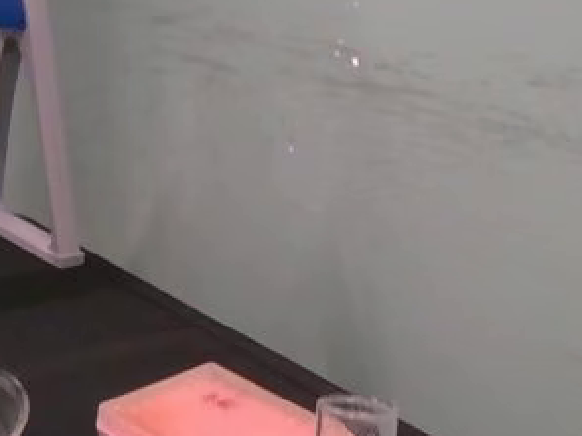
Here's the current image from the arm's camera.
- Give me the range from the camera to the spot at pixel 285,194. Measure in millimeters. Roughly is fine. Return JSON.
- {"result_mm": 971}
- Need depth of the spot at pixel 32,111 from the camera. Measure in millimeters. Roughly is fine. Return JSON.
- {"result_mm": 1381}
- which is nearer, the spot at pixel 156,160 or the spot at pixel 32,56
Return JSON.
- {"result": "spot at pixel 32,56"}
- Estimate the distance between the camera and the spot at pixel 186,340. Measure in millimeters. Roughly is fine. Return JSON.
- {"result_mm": 599}
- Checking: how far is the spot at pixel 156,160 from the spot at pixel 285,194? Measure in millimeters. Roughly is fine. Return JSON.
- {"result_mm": 264}
